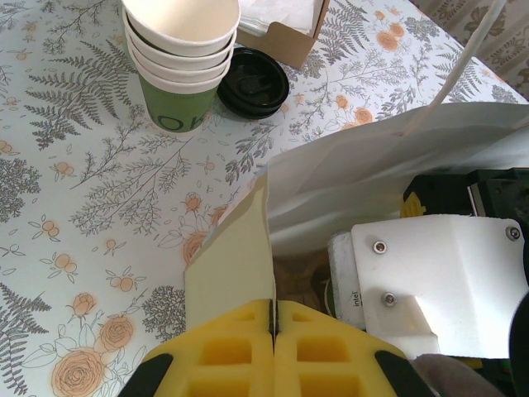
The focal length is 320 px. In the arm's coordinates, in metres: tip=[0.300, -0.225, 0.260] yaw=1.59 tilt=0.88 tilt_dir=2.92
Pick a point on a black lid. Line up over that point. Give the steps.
Black lid: pixel (254, 87)
Spot straight below the gripper: (202, 329)
Gap right in the picture ~ 0.043 m
Gap up in the picture ~ 0.278 m
Picture right, in the arm's axes = (cos(yaw), sin(yaw)) = (cos(1.59), sin(1.59)) = (-0.019, 1.000)
Picture up, in the arm's axes = (-sin(yaw), cos(yaw)) = (-1.000, -0.019)
Move = gap right * picture right + gap up * picture up = 0.043 * (-0.019, 1.000) + 0.278 * (-1.000, -0.019) = (-0.279, 0.038) m
New position = tip + move = (0.300, -0.225) + (-0.279, 0.038) = (0.021, -0.187) m
Length of the move = sqrt((-0.279)**2 + 0.038**2) = 0.282 m
Lined up before moving (within 0.02 m)? 0.282 >= 0.02, so no
